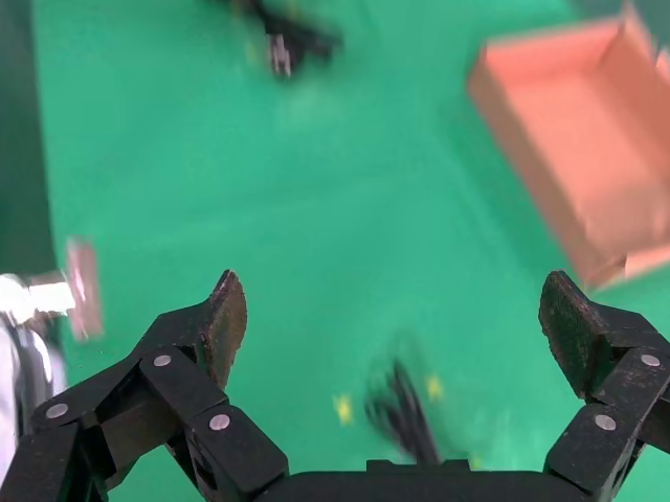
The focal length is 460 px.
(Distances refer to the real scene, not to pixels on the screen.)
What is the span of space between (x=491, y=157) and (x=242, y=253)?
0.805ft

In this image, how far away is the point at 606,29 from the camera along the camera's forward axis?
456 mm

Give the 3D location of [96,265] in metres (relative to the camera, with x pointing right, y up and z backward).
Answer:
(-0.171, -0.010, -0.338)

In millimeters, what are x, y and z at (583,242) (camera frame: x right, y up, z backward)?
(202, 7, -359)

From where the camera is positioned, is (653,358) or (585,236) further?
(585,236)

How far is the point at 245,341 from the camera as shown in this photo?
1.051ft

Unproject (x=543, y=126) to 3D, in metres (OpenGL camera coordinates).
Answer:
(0.209, 0.125, -0.445)

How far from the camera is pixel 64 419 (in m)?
0.086

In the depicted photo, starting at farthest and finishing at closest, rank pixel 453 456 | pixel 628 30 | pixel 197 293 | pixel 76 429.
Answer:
1. pixel 628 30
2. pixel 197 293
3. pixel 453 456
4. pixel 76 429

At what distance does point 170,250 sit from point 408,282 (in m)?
0.182

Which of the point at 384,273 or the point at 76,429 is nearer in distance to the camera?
the point at 76,429

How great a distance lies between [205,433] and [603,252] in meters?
0.351

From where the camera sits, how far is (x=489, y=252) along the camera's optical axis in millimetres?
371

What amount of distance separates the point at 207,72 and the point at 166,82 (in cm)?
3.7

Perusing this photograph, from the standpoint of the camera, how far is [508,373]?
324 millimetres

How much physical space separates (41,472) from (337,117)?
385 millimetres

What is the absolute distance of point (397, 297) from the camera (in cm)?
34.4

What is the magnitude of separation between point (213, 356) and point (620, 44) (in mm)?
538

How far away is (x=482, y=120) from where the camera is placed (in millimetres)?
442

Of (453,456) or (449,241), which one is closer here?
(453,456)

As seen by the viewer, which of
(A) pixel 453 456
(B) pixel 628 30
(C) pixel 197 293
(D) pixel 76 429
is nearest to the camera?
(D) pixel 76 429

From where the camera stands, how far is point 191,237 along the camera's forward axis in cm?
35.4

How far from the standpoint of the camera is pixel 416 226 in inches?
14.80
